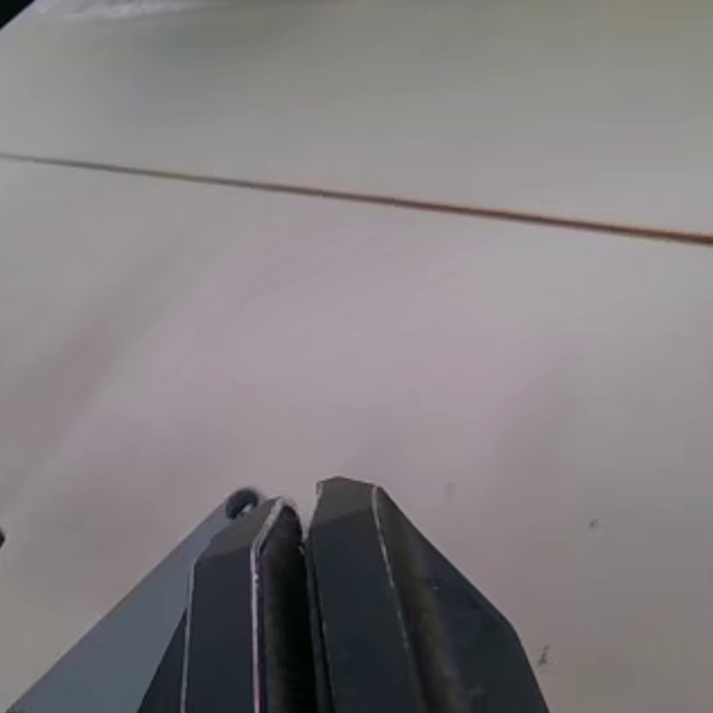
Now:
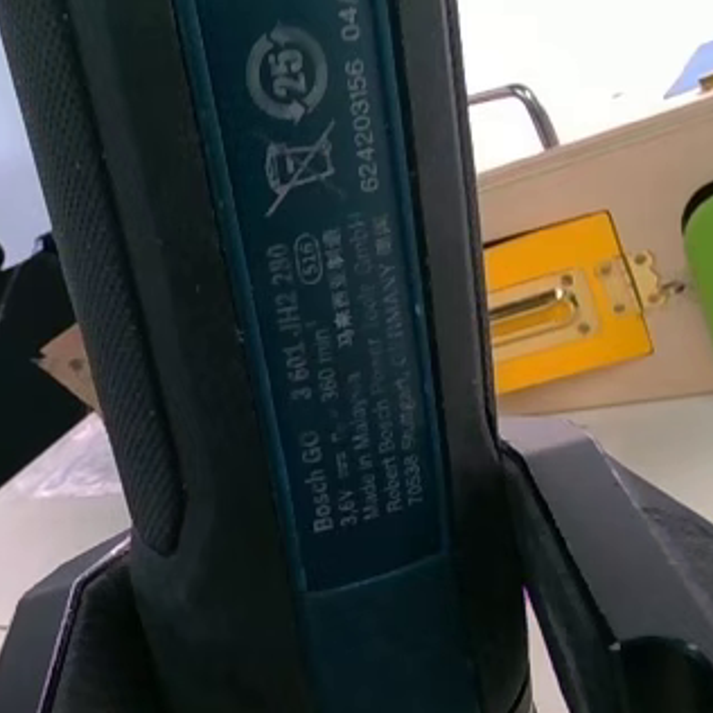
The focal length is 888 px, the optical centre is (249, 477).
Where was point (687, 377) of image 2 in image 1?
out of view
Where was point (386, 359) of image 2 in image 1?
moved
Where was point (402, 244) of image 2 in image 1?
moved
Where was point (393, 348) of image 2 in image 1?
moved
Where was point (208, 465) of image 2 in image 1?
moved
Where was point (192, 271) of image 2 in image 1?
moved
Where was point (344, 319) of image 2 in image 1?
moved
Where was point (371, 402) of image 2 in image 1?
moved
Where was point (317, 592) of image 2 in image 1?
out of view
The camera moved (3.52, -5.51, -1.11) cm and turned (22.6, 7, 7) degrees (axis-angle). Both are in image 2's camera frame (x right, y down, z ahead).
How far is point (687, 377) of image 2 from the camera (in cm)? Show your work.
Same point in image 1: out of view, so can't triangulate
Depth ≈ 36.3 cm
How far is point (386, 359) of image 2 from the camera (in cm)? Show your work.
Same point in image 1: it moved, so can't triangulate
Depth ≈ 6.4 cm
